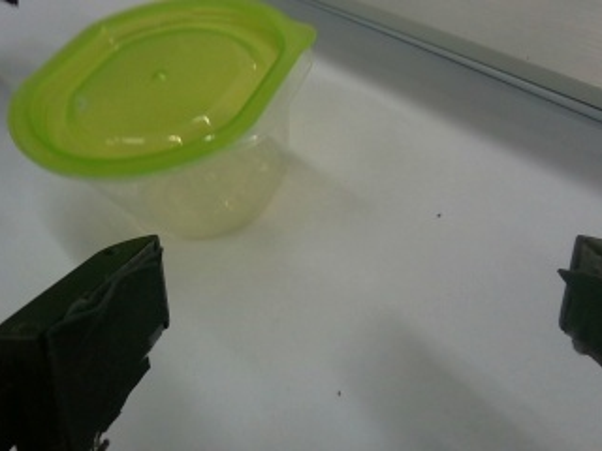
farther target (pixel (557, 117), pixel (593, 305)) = pixel (557, 117)
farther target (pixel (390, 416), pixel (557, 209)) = pixel (557, 209)
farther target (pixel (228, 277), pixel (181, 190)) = pixel (181, 190)
